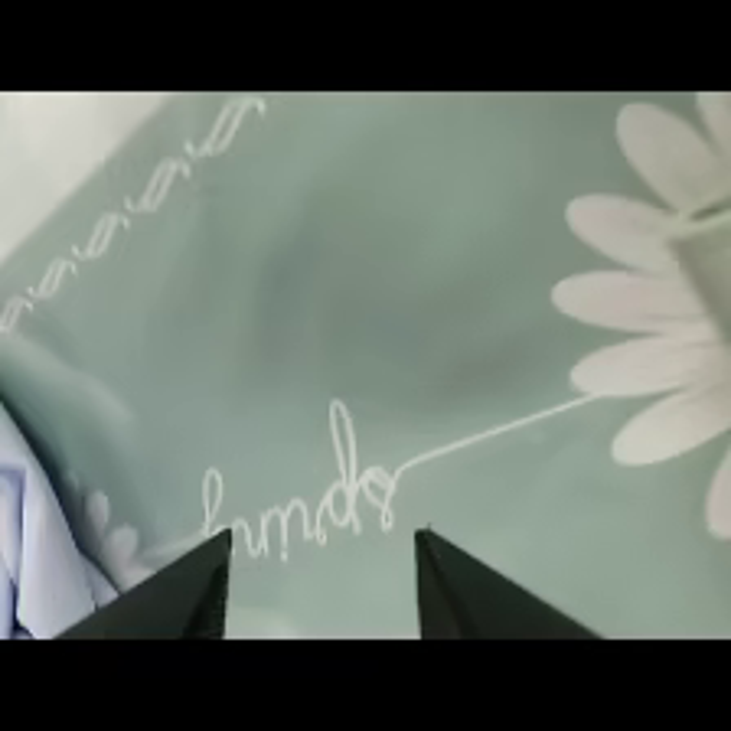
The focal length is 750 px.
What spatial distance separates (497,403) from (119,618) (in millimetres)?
118

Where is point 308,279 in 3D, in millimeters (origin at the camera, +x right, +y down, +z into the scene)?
(-3, -40, 233)

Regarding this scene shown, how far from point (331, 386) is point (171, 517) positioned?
10.6 centimetres

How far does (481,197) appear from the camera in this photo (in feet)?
0.641

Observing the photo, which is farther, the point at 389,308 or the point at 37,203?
the point at 37,203

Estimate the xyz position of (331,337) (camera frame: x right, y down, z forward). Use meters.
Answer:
(0.004, -0.021, 0.234)

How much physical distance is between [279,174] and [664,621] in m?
0.167

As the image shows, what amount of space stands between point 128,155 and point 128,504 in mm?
143

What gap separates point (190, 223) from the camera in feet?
0.830

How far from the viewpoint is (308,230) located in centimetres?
22.8

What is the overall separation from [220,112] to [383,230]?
6.7cm

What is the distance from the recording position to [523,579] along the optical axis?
21.8 cm

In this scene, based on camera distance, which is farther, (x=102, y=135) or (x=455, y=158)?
(x=102, y=135)

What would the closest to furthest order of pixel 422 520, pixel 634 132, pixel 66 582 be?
pixel 634 132
pixel 422 520
pixel 66 582

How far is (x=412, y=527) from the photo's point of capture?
23.4 cm

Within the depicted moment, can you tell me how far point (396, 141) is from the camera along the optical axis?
0.205 metres

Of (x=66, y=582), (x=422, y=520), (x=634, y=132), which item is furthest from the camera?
(x=66, y=582)

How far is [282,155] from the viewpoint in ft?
0.740

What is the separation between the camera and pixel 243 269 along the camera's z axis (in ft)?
0.808

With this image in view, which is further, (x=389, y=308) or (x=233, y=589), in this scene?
(x=233, y=589)

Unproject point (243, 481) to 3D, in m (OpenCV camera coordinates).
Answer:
(-0.027, 0.028, 0.275)

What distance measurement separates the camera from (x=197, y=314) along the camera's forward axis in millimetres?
263

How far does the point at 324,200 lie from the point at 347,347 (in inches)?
1.75
